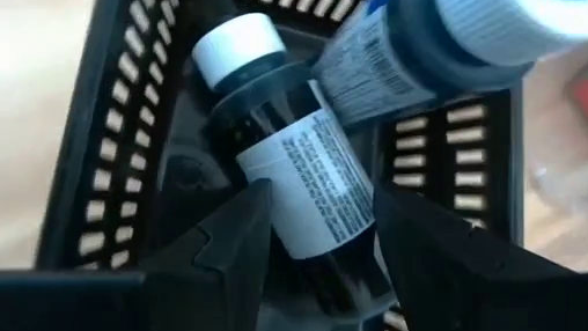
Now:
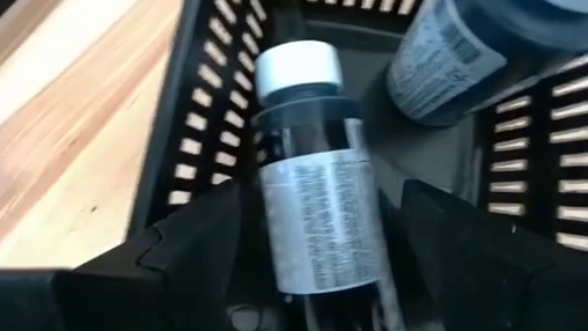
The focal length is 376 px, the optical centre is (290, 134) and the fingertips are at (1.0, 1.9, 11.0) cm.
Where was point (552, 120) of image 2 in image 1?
[446, 142]
